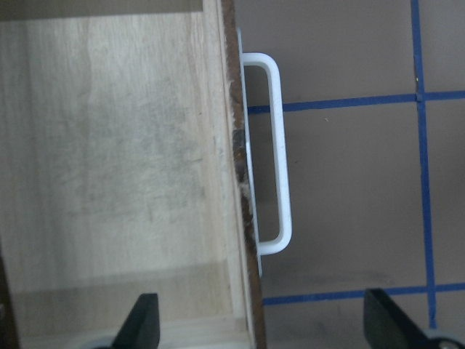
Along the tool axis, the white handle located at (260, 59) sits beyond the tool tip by 13 centimetres.
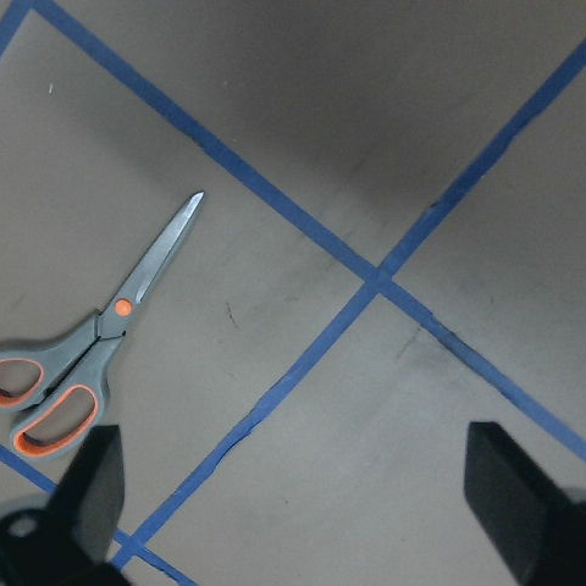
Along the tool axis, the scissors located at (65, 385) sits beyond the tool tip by 17 centimetres.
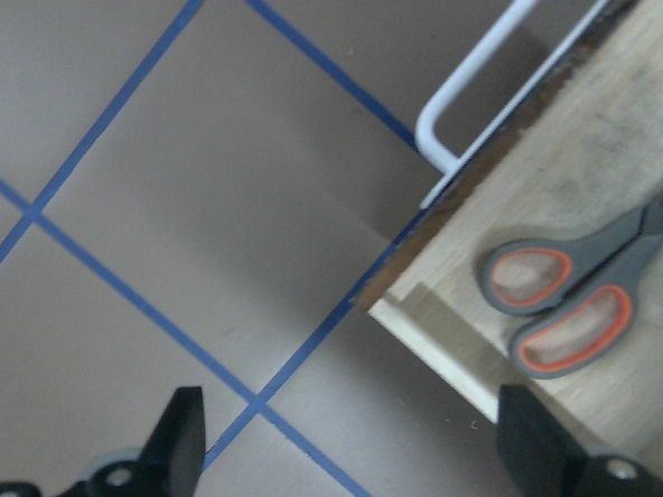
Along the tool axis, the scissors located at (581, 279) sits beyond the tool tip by 17 centimetres.
